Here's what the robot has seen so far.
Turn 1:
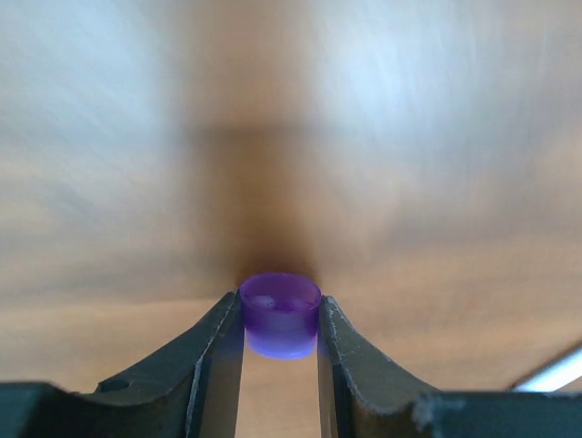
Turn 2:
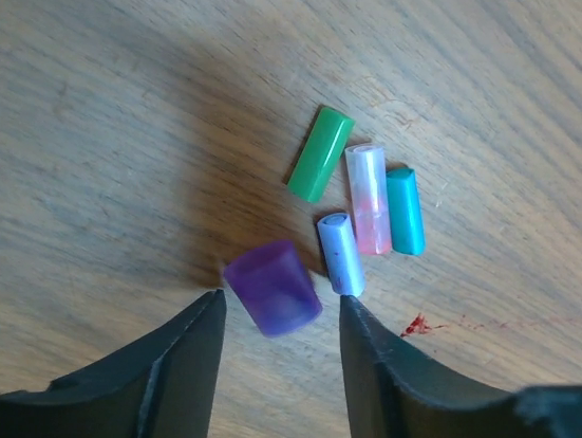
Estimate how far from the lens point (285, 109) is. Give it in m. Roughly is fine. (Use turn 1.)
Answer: 0.12 meters
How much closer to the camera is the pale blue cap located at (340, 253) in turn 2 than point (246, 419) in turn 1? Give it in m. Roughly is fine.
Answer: 0.06 meters
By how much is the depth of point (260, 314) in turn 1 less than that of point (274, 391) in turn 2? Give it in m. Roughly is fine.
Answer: 0.04 meters
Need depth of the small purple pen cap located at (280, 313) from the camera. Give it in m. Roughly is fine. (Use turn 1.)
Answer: 0.13 meters
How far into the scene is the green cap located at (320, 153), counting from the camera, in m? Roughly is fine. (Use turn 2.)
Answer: 0.14 meters
